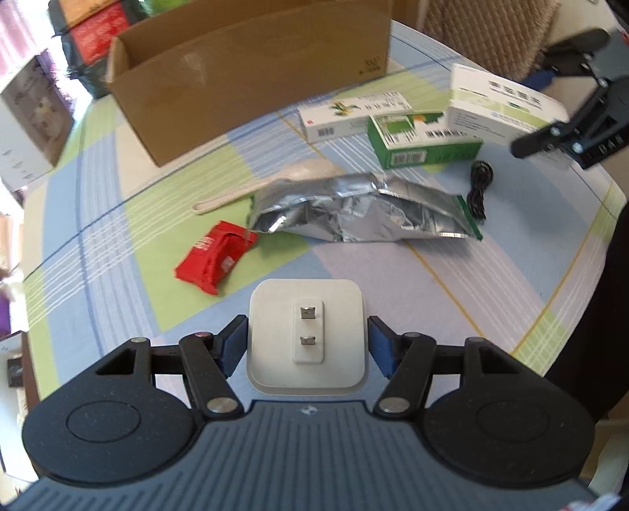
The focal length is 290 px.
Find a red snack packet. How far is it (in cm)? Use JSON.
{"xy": [214, 257], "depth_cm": 22.3}
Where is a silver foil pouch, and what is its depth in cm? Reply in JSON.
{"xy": [361, 212], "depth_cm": 21.2}
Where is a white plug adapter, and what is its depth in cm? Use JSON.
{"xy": [306, 334], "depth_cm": 13.1}
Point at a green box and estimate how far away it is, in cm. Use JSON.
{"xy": [424, 141], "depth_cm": 25.7}
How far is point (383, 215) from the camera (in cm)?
21.1
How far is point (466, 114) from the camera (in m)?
0.184
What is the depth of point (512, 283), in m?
0.215
